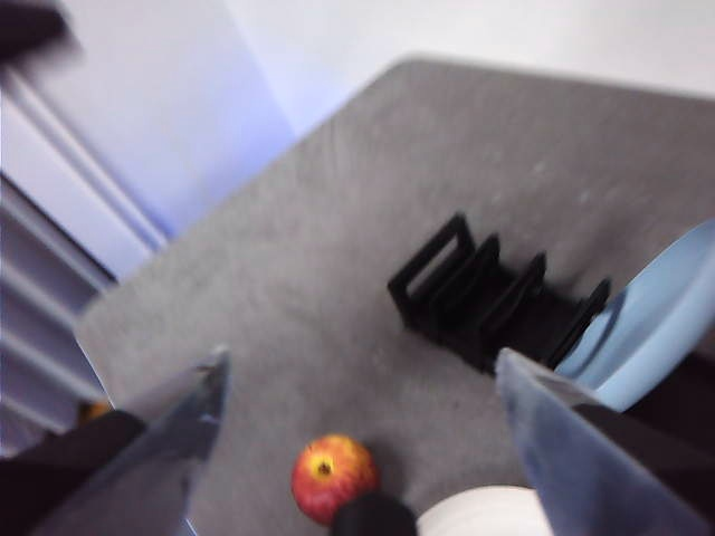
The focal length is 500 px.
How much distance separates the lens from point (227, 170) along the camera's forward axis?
1343 mm

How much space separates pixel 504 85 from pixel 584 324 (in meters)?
0.512

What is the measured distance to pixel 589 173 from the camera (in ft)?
2.050

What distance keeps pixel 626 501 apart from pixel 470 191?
0.615 meters

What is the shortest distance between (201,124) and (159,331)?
0.721 m

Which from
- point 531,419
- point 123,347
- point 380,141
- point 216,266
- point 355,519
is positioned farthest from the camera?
point 380,141

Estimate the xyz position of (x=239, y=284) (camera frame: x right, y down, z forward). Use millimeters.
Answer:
(-178, 25, 706)

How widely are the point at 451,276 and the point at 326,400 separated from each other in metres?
0.189

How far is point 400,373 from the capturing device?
0.531 m

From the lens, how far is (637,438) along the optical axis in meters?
0.088

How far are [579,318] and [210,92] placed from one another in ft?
3.593

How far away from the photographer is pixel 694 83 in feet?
2.146

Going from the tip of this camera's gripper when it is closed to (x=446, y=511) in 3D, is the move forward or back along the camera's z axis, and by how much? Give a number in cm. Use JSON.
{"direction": "forward", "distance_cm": 27.5}

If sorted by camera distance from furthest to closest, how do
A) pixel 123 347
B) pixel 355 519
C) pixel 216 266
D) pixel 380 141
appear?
pixel 380 141 > pixel 216 266 > pixel 123 347 > pixel 355 519

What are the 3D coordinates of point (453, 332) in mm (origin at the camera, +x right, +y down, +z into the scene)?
(90, 68, 520)

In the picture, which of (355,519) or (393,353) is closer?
(355,519)

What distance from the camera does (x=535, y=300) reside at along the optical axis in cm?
51.9

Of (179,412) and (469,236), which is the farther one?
(469,236)

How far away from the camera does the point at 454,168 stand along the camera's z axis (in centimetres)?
71.6

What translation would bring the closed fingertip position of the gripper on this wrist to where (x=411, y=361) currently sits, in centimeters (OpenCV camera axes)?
(4.8, 7.5, 40.4)

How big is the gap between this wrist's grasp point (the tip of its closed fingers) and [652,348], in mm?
222

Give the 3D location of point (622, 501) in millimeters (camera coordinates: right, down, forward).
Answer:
(42, 39, 83)

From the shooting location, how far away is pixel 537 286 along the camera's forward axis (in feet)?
1.667

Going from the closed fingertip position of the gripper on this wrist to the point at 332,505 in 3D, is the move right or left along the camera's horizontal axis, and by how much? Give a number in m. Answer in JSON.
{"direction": "left", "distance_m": 0.027}

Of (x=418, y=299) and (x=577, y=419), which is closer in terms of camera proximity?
(x=577, y=419)

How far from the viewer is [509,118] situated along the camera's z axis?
750 millimetres

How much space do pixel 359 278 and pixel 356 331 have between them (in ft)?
0.261
